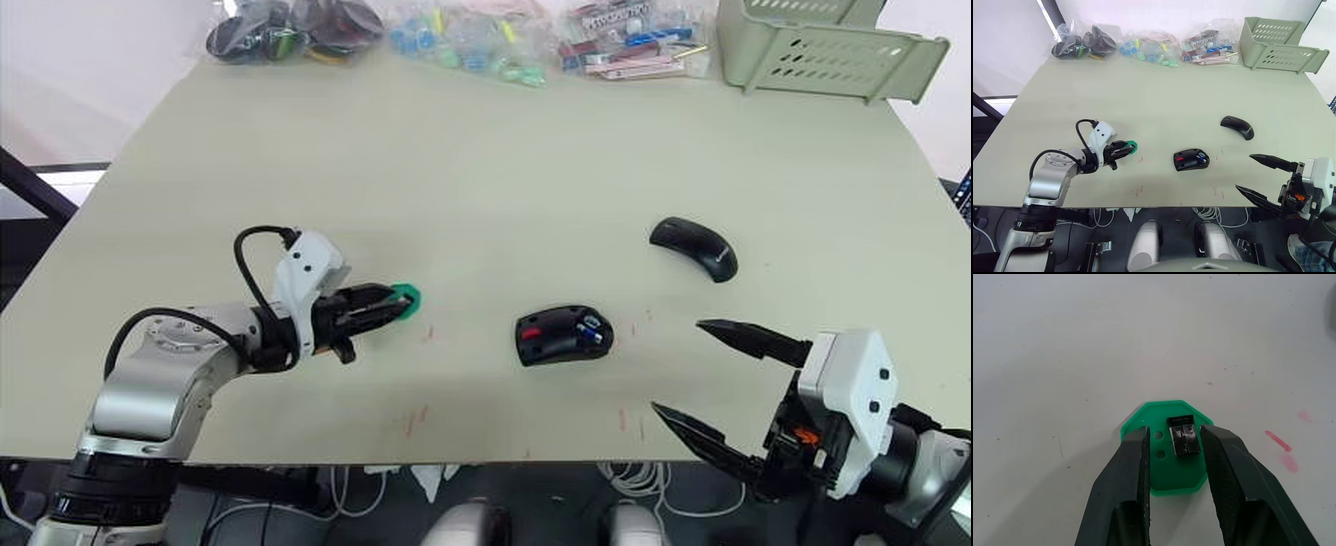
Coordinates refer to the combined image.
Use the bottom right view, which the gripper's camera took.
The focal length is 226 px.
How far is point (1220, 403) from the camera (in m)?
0.121
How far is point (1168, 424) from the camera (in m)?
0.110
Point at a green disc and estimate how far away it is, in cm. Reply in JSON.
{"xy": [1166, 474], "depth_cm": 10.0}
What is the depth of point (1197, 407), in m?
0.118
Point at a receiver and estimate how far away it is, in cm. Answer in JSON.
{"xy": [1183, 436], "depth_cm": 10.6}
